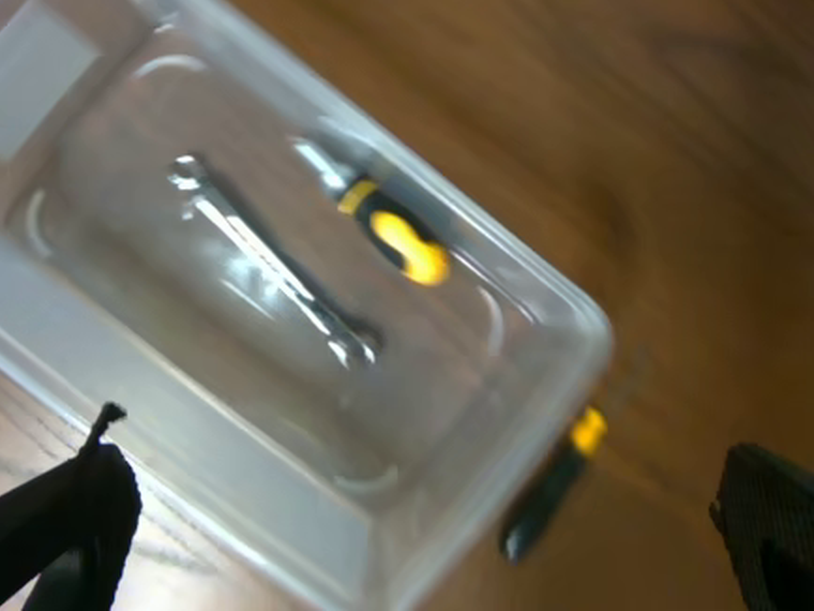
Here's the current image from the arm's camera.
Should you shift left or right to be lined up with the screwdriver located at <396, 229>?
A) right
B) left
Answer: B) left
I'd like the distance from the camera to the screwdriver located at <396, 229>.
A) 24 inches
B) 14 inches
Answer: B) 14 inches
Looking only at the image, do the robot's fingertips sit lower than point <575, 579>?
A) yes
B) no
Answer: B) no
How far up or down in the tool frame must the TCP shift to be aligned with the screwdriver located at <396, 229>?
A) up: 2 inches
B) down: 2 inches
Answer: B) down: 2 inches
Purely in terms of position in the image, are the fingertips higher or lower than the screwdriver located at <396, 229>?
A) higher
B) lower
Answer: B) lower
